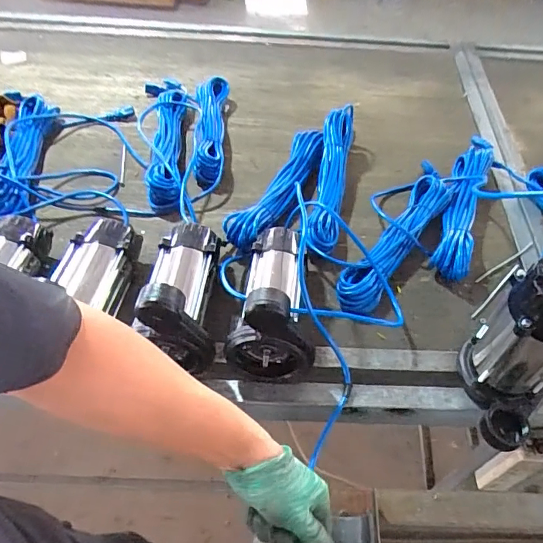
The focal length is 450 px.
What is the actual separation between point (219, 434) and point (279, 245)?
34.0 cm

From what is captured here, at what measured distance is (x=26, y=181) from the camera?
90.1cm

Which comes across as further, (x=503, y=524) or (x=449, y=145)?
(x=449, y=145)

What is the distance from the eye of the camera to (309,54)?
1307 mm

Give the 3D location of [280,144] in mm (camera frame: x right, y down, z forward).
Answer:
(23, -286, 1026)

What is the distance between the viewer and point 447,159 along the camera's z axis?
107.3 centimetres

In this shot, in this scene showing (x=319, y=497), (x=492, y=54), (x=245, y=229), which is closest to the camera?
(x=319, y=497)

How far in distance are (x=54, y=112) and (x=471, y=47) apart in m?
1.18

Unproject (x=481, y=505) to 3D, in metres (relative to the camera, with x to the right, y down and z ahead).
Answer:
(0.266, 0.296, 0.548)

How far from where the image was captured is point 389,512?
55.2cm

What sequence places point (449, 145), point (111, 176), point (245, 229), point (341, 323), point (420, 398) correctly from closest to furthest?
point (420, 398), point (341, 323), point (245, 229), point (111, 176), point (449, 145)

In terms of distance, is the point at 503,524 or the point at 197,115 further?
the point at 197,115

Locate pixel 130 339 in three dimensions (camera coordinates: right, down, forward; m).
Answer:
(-0.132, 0.065, 0.436)

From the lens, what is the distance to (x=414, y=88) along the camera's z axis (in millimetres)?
1181

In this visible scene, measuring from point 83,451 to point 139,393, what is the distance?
1.19 meters

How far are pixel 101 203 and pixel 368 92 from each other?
0.74m

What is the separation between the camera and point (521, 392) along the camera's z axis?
1.949ft

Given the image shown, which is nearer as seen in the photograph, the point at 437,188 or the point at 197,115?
the point at 437,188

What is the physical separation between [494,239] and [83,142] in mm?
917

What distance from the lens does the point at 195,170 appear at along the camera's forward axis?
940 millimetres

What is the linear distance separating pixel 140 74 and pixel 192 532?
4.081 feet

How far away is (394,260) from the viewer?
2.574 feet

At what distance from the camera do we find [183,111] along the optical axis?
1067 mm
